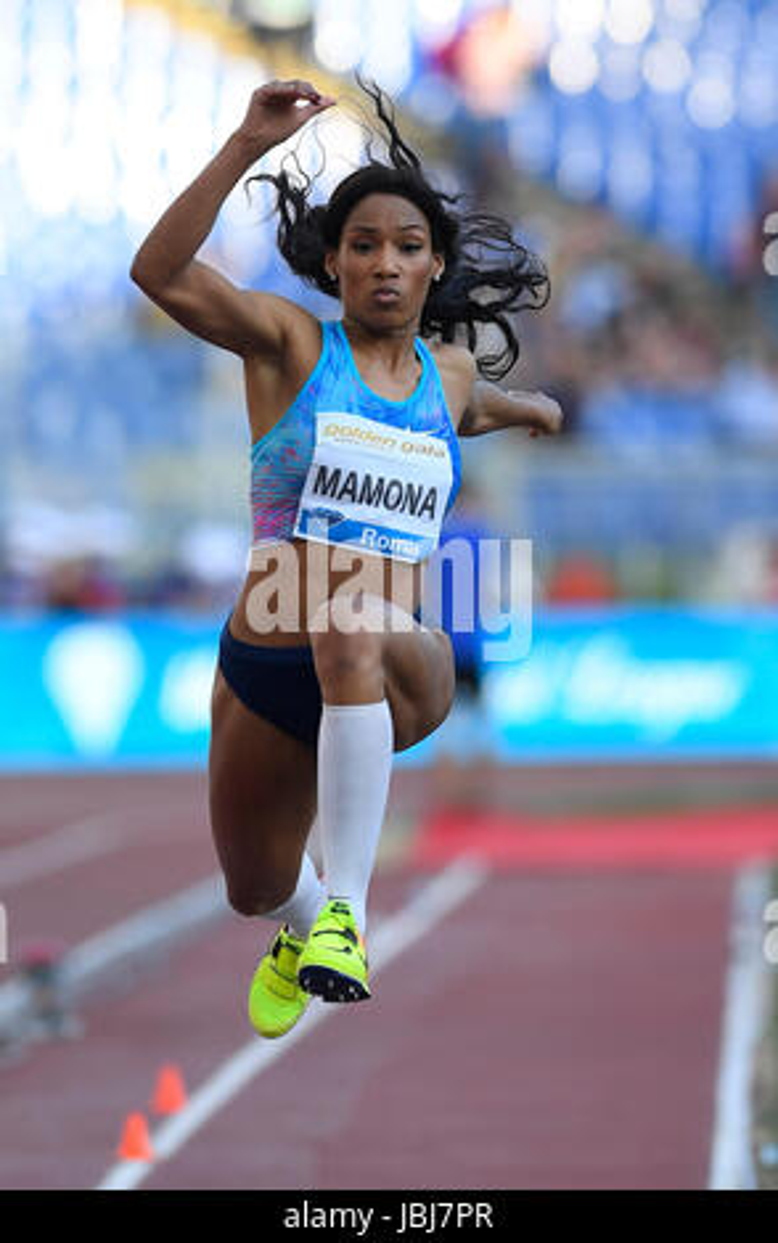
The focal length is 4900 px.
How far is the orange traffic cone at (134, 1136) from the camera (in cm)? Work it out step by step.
Edge pixels: (135, 1111), (134, 1162)
Physical size ~ 17.7 cm
Size in the image = sqrt((135 - 134)**2 + (1162 - 1111)**2) = 51 px
Depth = focal length * physical size / size in the image = 4900 * 17.7 / 51 = 1700.6 cm
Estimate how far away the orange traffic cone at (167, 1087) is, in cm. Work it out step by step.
Edge pixels: (174, 1065), (164, 1117)
Physical size ~ 20.4 cm
Size in the image = sqrt((174 - 164)**2 + (1117 - 1065)**2) = 53 px
Depth = focal length * physical size / size in the image = 4900 * 20.4 / 53 = 1886.0 cm
